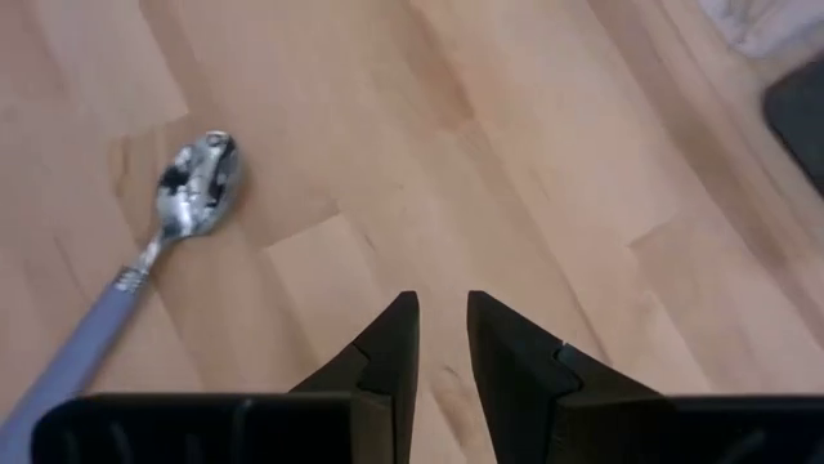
**need to line up on the spoon at (198,182), how much each way
Give it in m. A rough figure will do. Return JSON. Use signs: + is right and down.**
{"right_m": -0.11, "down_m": -0.01}

**need to line up on the grey-lilac handle at (65,379), how much each way
Give it in m. A rough figure will do. Return JSON. Positive means right and down.**
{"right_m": -0.16, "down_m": 0.06}

**How far must you still advance to be level with the spoon at (198,182) (m)? A rough figure will do. Return JSON.**
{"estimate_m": 0.09}

**Would the gripper still be short of the grey-lilac handle at (65,379) after advancing 0.06 metres in the direction it points? Return JSON.**
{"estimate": false}

